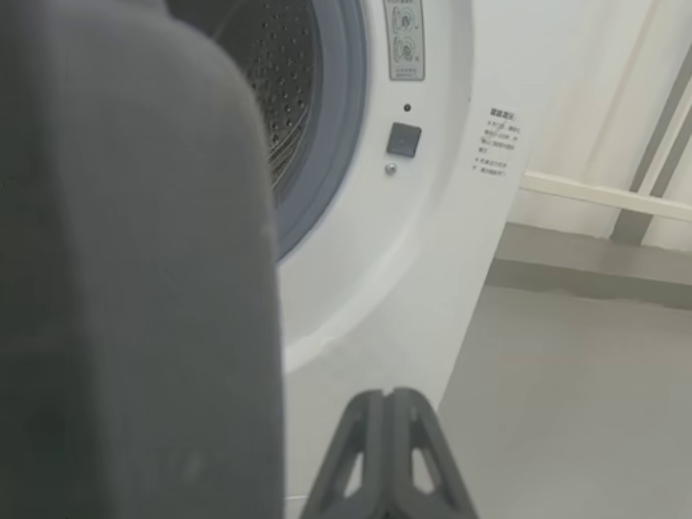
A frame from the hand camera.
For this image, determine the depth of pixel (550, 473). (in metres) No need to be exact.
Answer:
0.92 metres
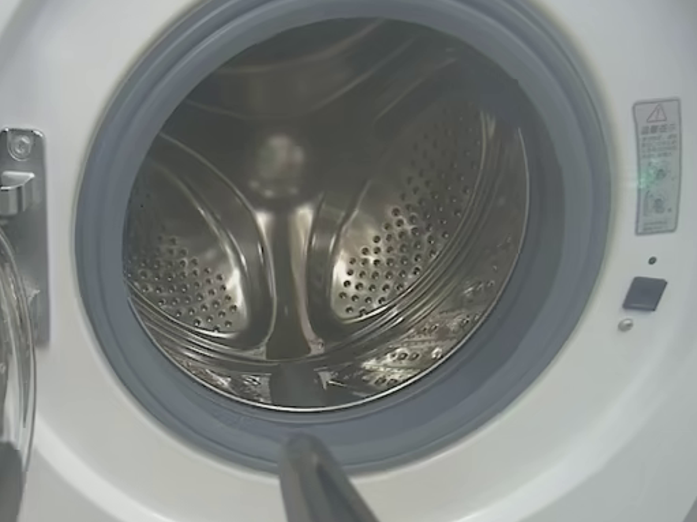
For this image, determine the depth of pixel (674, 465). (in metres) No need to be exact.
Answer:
0.53 metres
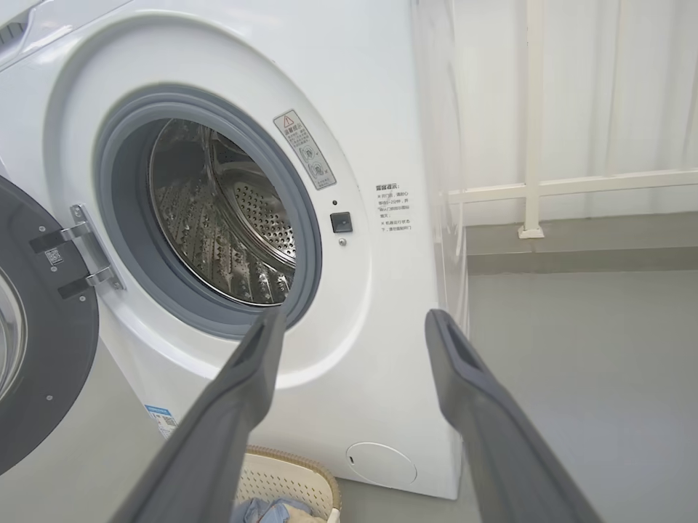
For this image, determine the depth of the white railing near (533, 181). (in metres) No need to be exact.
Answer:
1.16 metres
